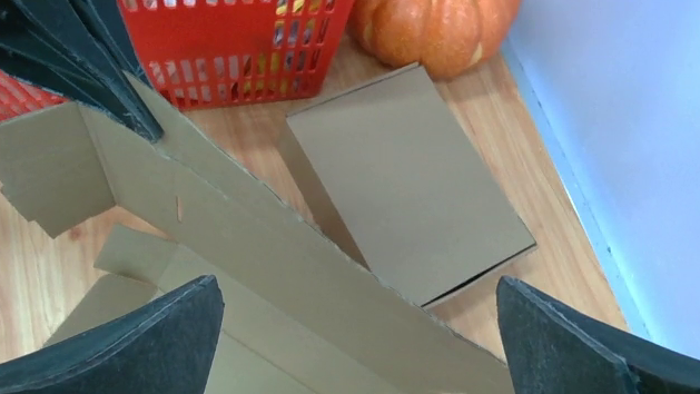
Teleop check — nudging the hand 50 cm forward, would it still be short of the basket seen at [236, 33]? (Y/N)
N
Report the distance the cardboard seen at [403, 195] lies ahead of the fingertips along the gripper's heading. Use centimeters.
approx. 28.0 cm
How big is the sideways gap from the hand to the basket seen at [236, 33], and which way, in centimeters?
left by 11.4 cm
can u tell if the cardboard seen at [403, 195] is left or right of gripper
right
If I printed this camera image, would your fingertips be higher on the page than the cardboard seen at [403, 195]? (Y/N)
N
